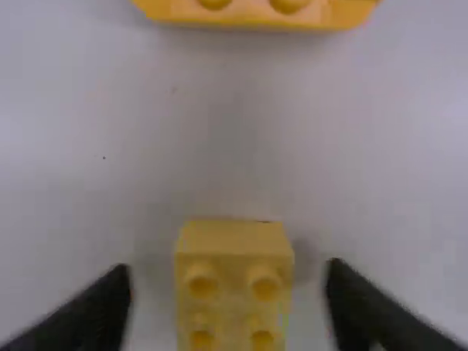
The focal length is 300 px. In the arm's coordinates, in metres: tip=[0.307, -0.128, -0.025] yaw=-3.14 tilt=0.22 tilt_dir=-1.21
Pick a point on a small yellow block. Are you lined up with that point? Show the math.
Small yellow block: at (234, 277)
Going straight down, the gripper lands at: (228, 277)
Offset right in the image ≈ 0.003 m
Offset up in the image ≈ 0.010 m
Image right, in the arm's axes = (cos(yaw), sin(yaw)) = (cos(-3.14), sin(-3.14)) = (-1.000, -0.002)
Image up, in the arm's axes = (-sin(yaw), cos(yaw)) = (0.002, -1.000)
Move = offset right · image right + offset up · image up = 0.003 · (-1.000, -0.002) + 0.010 · (0.002, -1.000) = (-0.003, -0.010) m
Target = tip + move = (0.307, -0.128) + (-0.003, -0.010) = (0.304, -0.138) m
Length of the move = √((-0.003)² + (-0.010)²) = 0.010 m
Lined up (within 0.02 m)? 0.010 < 0.02, so yes
